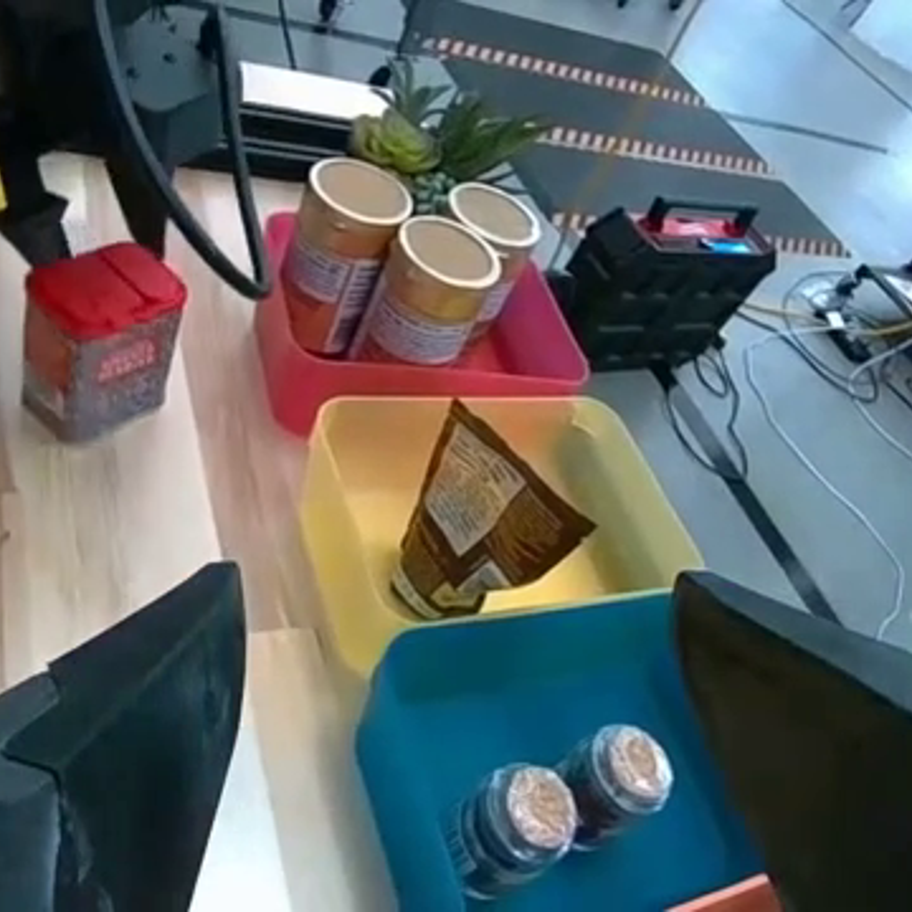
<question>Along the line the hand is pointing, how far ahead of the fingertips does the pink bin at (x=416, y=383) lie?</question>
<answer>Approx. 13.9 inches</answer>
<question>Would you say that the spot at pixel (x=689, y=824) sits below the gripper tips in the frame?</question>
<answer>Yes</answer>
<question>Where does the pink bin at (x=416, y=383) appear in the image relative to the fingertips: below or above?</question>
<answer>Above</answer>
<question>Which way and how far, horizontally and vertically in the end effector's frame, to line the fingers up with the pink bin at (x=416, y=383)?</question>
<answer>Right 0.1 inches / down 2.5 inches</answer>
